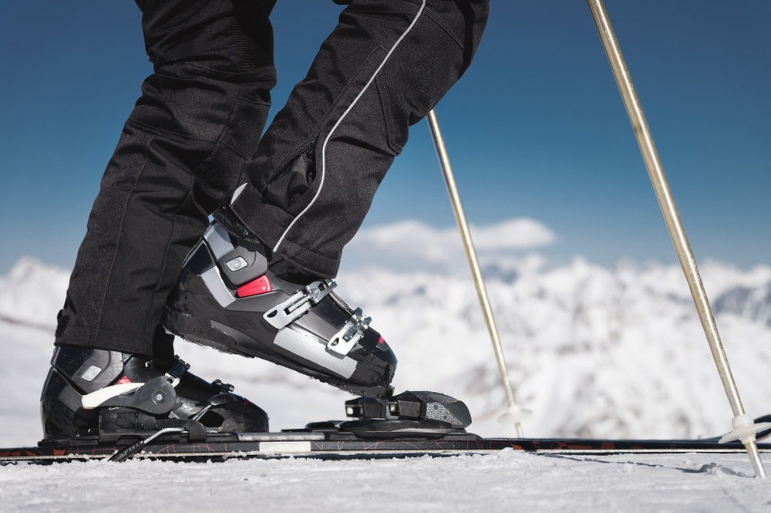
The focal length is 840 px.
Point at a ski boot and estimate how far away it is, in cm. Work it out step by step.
Position in the image: (274, 316)
Edges: (182, 270), (392, 372)
Size in pixels = sqrt((392 - 182)**2 + (372 - 270)**2) = 233 px
Physical size ~ 28.0 cm
Depth = focal length * physical size / size in pixels = 840 * 28.0 / 233 = 100.9 cm
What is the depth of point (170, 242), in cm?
108.4
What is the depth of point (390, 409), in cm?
102.3
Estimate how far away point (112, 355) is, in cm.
101.6
